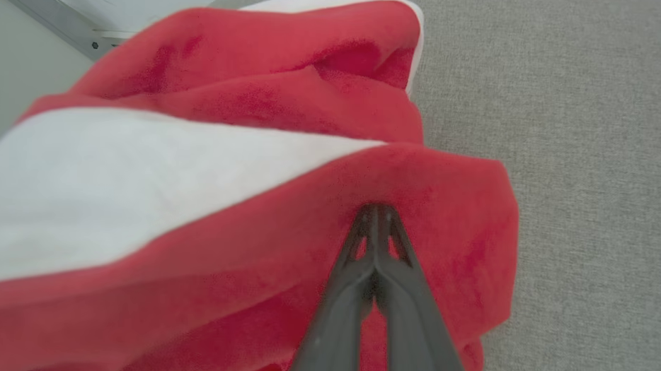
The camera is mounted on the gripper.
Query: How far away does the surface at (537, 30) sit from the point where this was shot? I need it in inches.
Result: 7.0 in from the camera.
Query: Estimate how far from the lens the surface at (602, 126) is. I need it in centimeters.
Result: 14.9 cm, roughly.
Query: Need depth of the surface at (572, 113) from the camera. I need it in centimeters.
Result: Roughly 15.5 cm.
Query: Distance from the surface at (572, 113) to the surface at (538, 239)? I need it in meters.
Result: ~0.066 m
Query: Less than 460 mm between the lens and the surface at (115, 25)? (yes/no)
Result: No.
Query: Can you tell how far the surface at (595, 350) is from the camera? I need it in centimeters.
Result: Maybe 12.3 cm.
